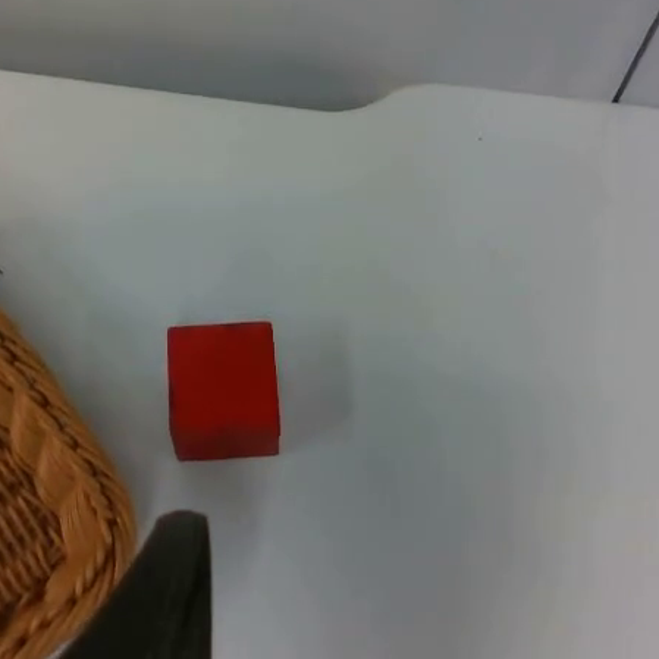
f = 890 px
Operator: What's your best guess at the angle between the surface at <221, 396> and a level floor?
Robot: 1 deg
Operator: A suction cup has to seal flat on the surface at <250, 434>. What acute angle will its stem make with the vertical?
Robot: 89 deg
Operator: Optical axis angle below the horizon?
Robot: 64 deg
